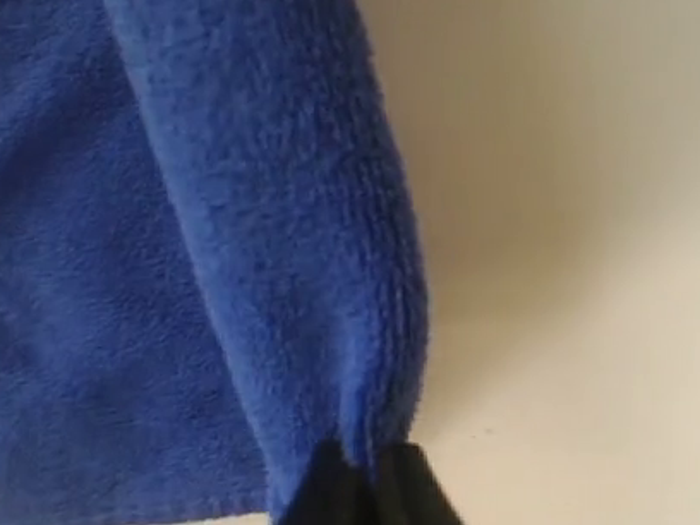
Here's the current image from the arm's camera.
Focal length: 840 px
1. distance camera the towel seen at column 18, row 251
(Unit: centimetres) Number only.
18.1
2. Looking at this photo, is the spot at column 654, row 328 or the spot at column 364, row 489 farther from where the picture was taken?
spot at column 654, row 328
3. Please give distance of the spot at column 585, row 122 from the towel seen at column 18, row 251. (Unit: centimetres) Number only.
12.1
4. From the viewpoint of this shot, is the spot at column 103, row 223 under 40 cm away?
yes
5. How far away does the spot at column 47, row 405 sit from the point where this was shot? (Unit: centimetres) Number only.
18.4
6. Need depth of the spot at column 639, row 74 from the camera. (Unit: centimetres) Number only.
16.6
